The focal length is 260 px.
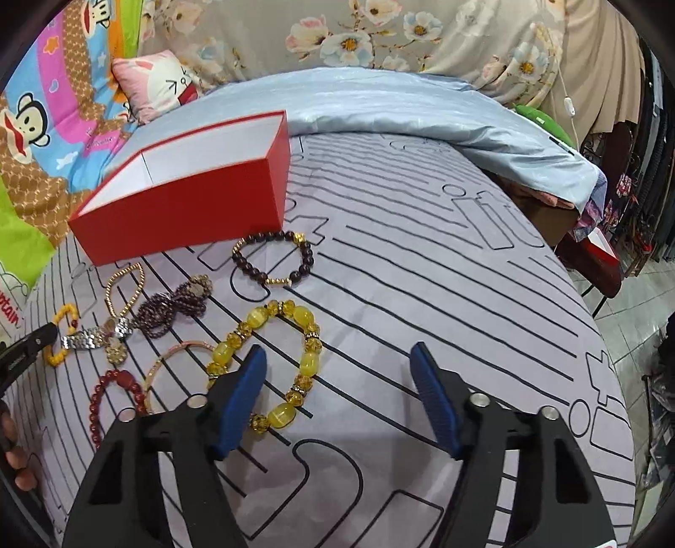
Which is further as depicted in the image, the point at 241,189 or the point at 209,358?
the point at 241,189

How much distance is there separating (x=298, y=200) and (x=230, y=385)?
0.193 metres

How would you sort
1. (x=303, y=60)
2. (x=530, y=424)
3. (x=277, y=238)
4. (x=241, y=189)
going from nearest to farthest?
(x=530, y=424) < (x=241, y=189) < (x=277, y=238) < (x=303, y=60)

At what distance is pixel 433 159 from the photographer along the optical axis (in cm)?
30.4

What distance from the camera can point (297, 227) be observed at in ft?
0.694

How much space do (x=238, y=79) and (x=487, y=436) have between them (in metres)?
1.310

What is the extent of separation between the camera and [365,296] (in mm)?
163

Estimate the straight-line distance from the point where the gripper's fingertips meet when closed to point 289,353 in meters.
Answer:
0.031

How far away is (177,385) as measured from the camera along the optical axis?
126 mm

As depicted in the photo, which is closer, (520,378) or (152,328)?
(520,378)

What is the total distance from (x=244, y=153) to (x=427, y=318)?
0.311 m

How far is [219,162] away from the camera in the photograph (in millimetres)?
309

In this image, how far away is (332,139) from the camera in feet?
1.153

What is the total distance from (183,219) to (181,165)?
196 millimetres

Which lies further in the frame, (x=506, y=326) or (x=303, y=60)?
(x=303, y=60)

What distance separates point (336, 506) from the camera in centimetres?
8.7

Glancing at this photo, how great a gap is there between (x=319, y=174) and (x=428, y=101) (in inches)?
18.72

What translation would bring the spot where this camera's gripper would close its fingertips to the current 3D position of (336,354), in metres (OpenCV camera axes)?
(-0.002, 0.002, 0.010)

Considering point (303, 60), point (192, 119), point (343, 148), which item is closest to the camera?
point (343, 148)

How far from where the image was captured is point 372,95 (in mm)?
502

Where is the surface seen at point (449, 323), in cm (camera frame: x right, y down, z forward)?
(6.6, 2.4, 14.6)

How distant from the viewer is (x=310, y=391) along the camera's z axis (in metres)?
0.127

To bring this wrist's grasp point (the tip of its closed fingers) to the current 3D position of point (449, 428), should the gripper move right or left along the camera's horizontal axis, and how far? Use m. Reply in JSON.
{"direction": "right", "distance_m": 0.032}

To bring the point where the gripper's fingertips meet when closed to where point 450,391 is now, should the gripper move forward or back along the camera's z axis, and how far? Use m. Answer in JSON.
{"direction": "back", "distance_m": 0.050}

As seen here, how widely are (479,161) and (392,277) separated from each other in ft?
1.265

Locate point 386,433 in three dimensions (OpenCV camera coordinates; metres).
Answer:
(0.023, 0.072, 0.110)

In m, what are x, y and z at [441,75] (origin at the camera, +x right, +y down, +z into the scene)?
(0.447, -0.913, 0.808)
